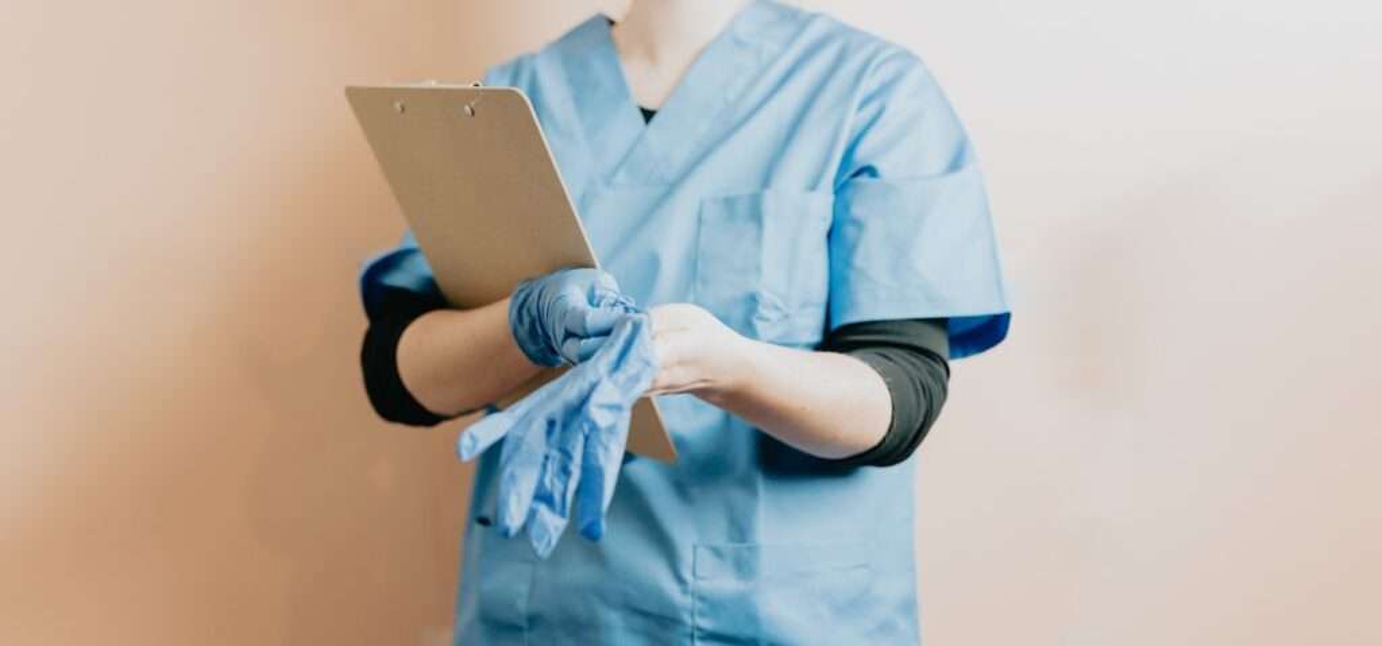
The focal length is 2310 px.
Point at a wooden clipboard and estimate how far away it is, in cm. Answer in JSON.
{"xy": [483, 201], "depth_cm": 161.9}
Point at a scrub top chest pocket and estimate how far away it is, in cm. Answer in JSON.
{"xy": [764, 262], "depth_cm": 167.6}
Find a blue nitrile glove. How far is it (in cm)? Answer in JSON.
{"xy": [568, 438], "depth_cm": 141.3}
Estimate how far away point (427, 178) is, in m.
1.660
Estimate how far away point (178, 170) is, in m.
1.975
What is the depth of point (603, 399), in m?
1.415
